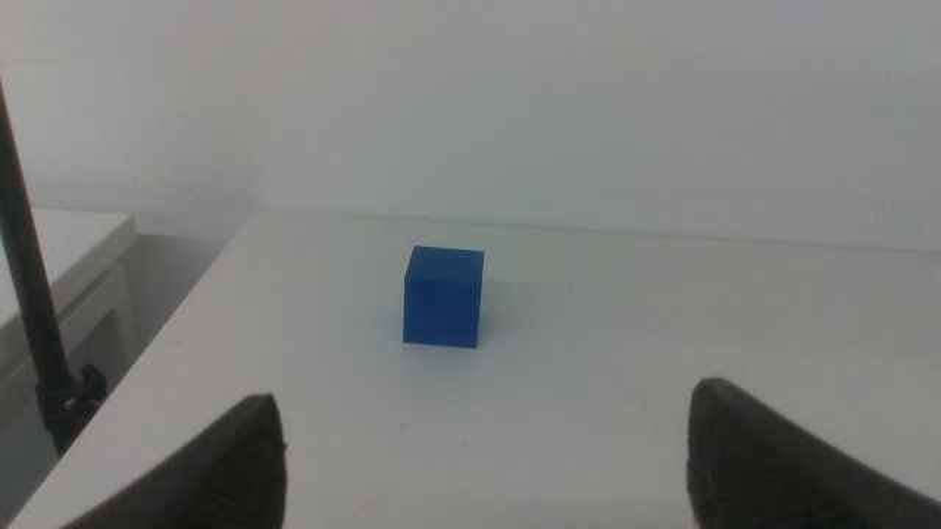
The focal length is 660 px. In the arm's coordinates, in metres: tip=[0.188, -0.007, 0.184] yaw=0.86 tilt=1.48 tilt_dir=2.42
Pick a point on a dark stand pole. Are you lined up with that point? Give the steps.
Dark stand pole: pixel (31, 294)
Spot straight below the gripper: below the image
Error right in the image ≈ -0.273 m
Error up in the image ≈ 0.288 m
Image right, in the arm's axes = (cos(yaw), sin(yaw)) = (cos(0.86), sin(0.86)) = (0.652, 0.758)
Image up, in the arm's axes = (-sin(yaw), cos(yaw)) = (-0.758, 0.652)
Move = error right * image right + error up * image up = -0.273 * (0.652, 0.758) + 0.288 * (-0.758, 0.652) = (-0.396, -0.019) m
New position = tip + move = (0.188, -0.007) + (-0.396, -0.019) = (-0.208, -0.026) m
Distance to move = sqrt((-0.396)^2 + (-0.019)^2) = 0.396 m
Lined up (within 0.02 m)? 0.396 >= 0.02, so no
